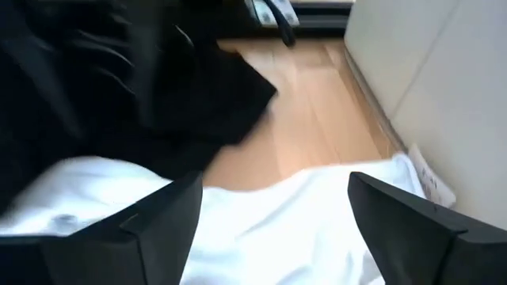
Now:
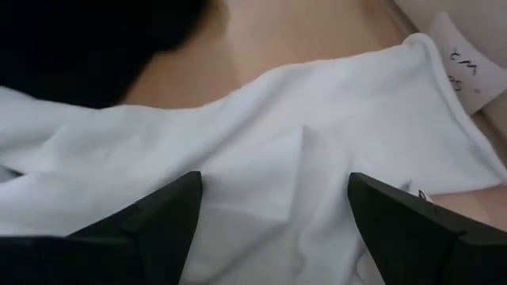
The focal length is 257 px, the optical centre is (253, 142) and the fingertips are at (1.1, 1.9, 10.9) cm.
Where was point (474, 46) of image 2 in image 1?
[433, 171]
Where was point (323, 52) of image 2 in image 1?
[339, 158]
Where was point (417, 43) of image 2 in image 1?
[400, 161]
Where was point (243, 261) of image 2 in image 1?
out of view
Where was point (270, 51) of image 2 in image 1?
[302, 154]
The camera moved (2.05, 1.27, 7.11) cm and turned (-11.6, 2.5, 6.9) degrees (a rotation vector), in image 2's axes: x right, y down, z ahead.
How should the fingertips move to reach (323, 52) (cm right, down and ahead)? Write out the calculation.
Match in image 1: (339, 158)
Lens distortion: small
Without the rotation = (339, 158) rotated by (11.6, -2.5, -6.9) degrees = (326, 96)
Shift in y = 96 - 52 = 44 px
Pixels from centre = 96 - 142 = -46 px
Depth = (focal length * move down - pixels from centre * move ahead) / shift = (257 * 1.27 - (-46) * 7.11) / 44 = (326.39 - (-327.06)) / 44 = 653.45 / 44 = 14.9 cm
Right of the camera = (x - centre x) * depth / focal length = (323 - 253) * 14.9 / 257 = 4.1 cm
Down from the camera = (y - centre y) * depth / focal length = (52 - 142) * 14.9 / 257 = -5.2 cm
From the fingertips = (right, down, depth) - fingertips = (4.1, -5.2, 14.9) - (1.1, 1.9, 10.9) = (3.0, -7.1, 4.0) cm
Would closing now pinch that exact spot? no
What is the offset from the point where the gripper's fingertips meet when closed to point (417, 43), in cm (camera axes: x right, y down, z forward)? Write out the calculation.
Match in image 1: (400, 161)
Lens distortion: small
Without the rotation = (400, 161) rotated by (11.6, -2.5, -6.9) degrees = (385, 92)
Shift in y = 92 - 43 = 49 px
Pixels from centre = 92 - 142 = -50 px
Depth = (focal length * move down - pixels from centre * move ahead) / shift = (257 * 1.27 - (-50) * 7.11) / 49 = (326.39 - (-355.5)) / 49 = 681.89 / 49 = 13.9 cm
Right of the camera = (x - centre x) * depth / focal length = (417 - 253) * 13.9 / 257 = 8.9 cm
Down from the camera = (y - centre y) * depth / focal length = (43 - 142) * 13.9 / 257 = -5.4 cm
From the fingertips = (right, down, depth) - fingertips = (8.9, -5.4, 13.9) - (1.1, 1.9, 10.9) = (7.8, -7.3, 3.0) cm
Would closing now pinch that exact spot? no
